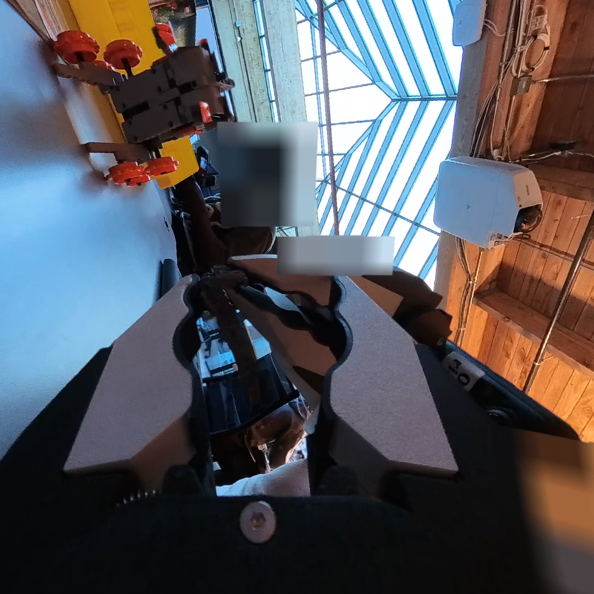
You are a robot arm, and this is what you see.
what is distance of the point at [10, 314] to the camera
Approx. 0.11 metres.
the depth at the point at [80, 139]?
Approx. 0.27 metres.
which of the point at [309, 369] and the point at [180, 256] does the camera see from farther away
The point at [180, 256].
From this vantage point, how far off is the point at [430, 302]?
Approx. 0.20 metres.
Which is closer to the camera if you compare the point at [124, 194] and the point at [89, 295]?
The point at [89, 295].
